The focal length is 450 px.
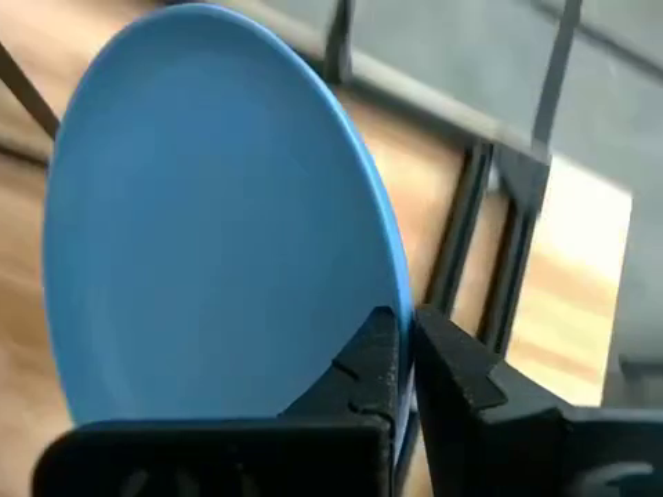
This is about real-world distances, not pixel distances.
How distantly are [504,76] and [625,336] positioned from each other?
2.949 feet

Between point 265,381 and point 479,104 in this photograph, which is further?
point 479,104

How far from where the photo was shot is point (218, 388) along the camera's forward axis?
6.20 inches

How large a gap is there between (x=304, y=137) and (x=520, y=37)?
65.75 inches

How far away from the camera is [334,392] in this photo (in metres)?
0.065

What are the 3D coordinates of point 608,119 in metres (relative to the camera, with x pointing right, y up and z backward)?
(0.958, 0.447, -1.481)

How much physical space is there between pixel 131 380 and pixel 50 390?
16.6 cm

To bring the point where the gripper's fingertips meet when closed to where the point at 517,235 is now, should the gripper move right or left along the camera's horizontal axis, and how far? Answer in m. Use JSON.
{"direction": "right", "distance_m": 0.141}

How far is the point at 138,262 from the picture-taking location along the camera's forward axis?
6.82 inches

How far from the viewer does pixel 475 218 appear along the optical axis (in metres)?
0.372

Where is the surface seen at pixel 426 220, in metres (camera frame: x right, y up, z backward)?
(0.081, 0.024, -0.378)

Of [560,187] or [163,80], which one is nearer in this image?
[163,80]

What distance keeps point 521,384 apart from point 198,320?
0.121m

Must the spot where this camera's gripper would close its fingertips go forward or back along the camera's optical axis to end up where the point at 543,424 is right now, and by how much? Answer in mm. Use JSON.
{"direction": "back", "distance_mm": 67}

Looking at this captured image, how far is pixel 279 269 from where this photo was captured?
13.8cm

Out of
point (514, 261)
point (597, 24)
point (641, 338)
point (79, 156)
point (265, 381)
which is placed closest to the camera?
point (265, 381)

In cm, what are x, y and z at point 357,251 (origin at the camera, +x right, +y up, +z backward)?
(0.7, -0.1, -11.7)

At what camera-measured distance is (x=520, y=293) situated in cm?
36.6

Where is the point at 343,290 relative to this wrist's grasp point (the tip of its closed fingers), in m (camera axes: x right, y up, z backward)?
(-0.015, 0.007, -0.015)

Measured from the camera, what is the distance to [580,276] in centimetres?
38.5

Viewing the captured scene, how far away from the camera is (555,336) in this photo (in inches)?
14.46

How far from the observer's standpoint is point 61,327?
0.595 feet

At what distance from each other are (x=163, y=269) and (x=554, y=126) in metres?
1.545

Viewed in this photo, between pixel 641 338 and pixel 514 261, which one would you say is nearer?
pixel 514 261

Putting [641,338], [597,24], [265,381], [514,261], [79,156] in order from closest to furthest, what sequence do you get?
1. [265,381]
2. [79,156]
3. [514,261]
4. [641,338]
5. [597,24]

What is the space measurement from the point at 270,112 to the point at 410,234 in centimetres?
25.9

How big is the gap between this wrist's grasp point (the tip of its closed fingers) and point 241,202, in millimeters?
67
